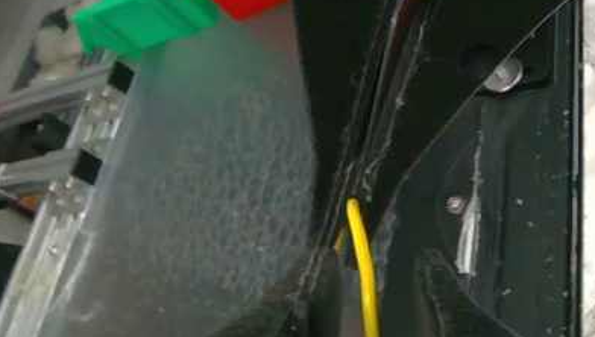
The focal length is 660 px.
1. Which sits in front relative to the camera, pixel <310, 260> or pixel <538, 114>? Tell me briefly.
Depth-wise, of pixel <310, 260> and pixel <538, 114>, the nearer is pixel <310, 260>.
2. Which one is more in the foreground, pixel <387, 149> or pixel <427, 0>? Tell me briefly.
Of the two, pixel <387, 149> and pixel <427, 0>, the one nearest the camera is pixel <427, 0>.
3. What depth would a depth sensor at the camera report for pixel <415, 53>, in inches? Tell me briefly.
From the viewpoint of this photo, pixel <415, 53> is 4.9 in away.
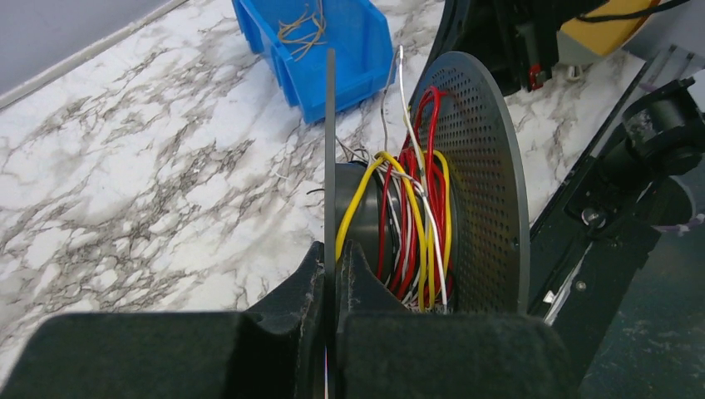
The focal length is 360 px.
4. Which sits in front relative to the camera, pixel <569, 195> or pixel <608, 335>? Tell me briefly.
Depth-wise, of pixel <569, 195> and pixel <608, 335>, the nearer is pixel <608, 335>.
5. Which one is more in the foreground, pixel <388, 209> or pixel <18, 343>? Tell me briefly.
Of the two, pixel <388, 209> and pixel <18, 343>, the one nearest the camera is pixel <388, 209>.
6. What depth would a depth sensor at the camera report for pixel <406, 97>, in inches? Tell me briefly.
From the viewpoint of this photo, pixel <406, 97> is 22.2 in away.
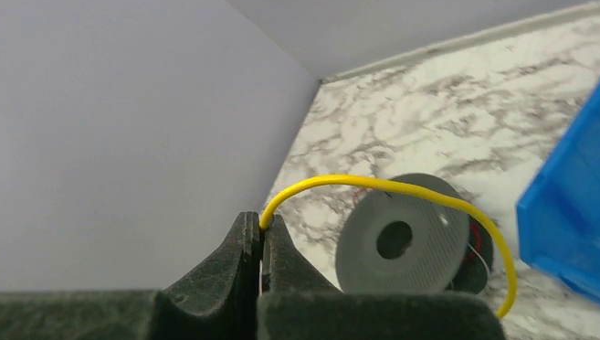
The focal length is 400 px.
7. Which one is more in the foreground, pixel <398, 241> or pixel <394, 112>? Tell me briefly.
Of the two, pixel <398, 241> and pixel <394, 112>, the one nearest the camera is pixel <398, 241>.
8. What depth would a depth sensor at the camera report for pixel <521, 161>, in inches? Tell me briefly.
From the viewpoint of this photo, pixel <521, 161> is 20.7 in away.
